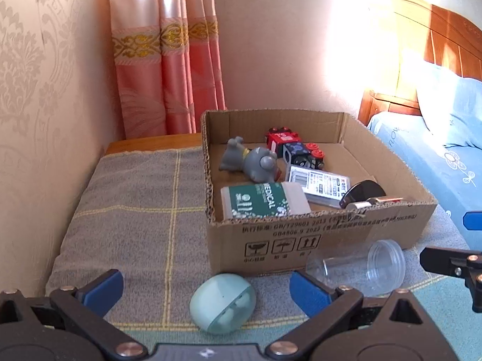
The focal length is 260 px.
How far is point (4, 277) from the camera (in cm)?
19.0
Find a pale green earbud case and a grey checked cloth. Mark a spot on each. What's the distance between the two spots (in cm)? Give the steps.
Pale green earbud case: at (223, 302), depth ~ 20.8 cm
Grey checked cloth: at (138, 199), depth ~ 33.5 cm
Gap in the image plane ~ 13.7 cm
Depth gap = 33.5 - 20.8 = 12.7 cm
Straight-line distance = sqrt(gap in the image plane**2 + depth gap**2) = sqrt(13.7**2 + 12.7**2) = 18.7 cm
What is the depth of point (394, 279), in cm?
19.0
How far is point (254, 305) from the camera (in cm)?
21.5
